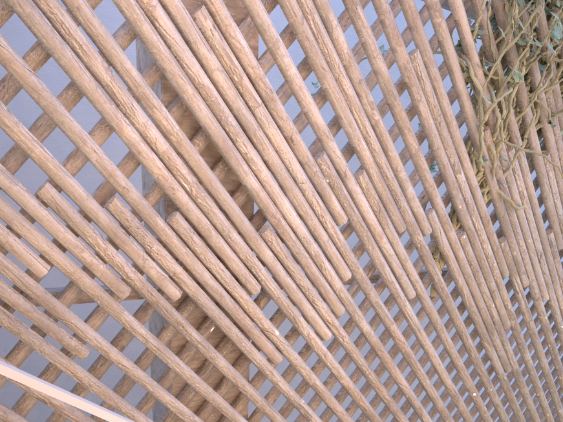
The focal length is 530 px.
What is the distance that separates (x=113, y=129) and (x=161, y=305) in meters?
0.35

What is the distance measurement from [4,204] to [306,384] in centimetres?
94

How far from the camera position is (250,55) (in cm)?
134

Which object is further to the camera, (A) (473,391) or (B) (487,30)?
(A) (473,391)

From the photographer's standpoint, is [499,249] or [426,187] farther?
[499,249]

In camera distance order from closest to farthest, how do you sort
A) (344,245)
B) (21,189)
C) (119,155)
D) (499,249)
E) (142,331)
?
(21,189), (142,331), (344,245), (499,249), (119,155)

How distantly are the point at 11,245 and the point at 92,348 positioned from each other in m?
1.76

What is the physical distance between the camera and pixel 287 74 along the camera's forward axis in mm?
1408

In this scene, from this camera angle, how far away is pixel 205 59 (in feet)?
4.19

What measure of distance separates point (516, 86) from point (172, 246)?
1202mm

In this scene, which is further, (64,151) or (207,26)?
(64,151)

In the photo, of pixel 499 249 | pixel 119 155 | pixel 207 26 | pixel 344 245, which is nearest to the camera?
pixel 207 26

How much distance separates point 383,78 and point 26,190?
0.94m

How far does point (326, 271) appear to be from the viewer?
1506mm

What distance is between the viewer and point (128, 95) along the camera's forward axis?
1175 millimetres

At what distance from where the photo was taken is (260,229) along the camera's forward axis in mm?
1403

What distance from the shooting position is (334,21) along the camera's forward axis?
1.47 meters

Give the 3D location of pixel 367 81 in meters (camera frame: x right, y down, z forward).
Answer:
(0.23, -0.31, 1.64)

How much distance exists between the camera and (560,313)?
7.60 ft

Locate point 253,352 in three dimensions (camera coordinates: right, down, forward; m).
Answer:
(-0.07, 0.35, 1.36)

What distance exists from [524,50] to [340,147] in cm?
159

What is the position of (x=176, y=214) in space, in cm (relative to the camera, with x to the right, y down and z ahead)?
(-23, 1, 123)

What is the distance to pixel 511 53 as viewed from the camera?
1.90 meters
